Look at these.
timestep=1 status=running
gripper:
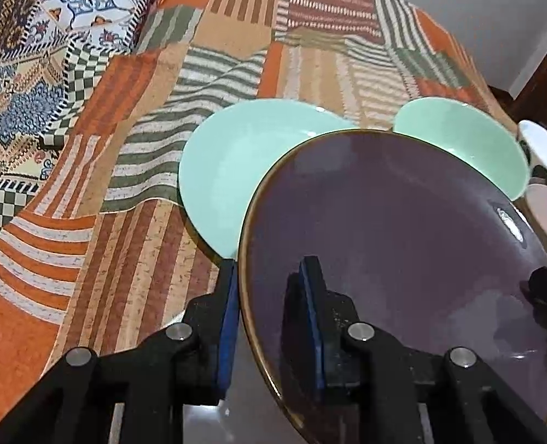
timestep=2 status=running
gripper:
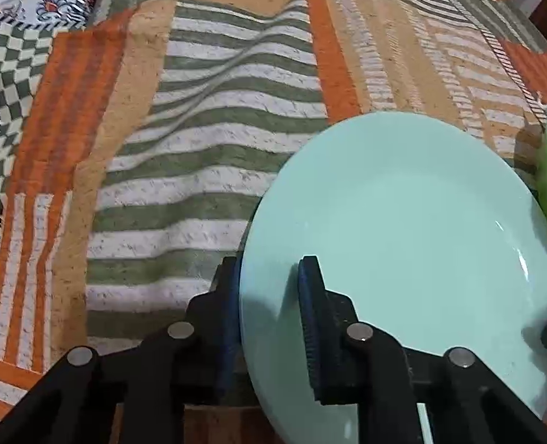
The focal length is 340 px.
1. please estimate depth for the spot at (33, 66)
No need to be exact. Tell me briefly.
Roughly 199mm.
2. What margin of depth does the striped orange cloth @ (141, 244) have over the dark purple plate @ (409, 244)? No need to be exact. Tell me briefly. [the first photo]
Depth difference is 43mm.
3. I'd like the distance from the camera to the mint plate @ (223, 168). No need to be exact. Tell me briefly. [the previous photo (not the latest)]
I'd estimate 257mm.
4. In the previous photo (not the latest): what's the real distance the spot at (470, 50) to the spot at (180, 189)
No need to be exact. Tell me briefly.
2071mm
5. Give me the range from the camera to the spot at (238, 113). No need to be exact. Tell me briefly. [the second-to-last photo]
Looks like 281mm.
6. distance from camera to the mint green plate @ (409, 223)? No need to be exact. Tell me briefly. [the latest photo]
I'd say 145mm.
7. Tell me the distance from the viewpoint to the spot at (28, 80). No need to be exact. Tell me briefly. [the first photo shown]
Somewhere near 370mm.
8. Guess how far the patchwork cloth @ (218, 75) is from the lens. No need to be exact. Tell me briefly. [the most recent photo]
About 194mm from the camera.
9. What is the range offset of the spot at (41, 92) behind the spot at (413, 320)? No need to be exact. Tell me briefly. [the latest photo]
Looks like 66mm.
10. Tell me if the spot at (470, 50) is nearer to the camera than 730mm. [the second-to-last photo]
No.
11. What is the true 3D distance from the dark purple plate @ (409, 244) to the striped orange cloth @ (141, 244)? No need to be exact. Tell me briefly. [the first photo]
Straight line: 163mm.
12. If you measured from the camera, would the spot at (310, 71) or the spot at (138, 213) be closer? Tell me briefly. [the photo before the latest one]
Should be the spot at (138, 213).
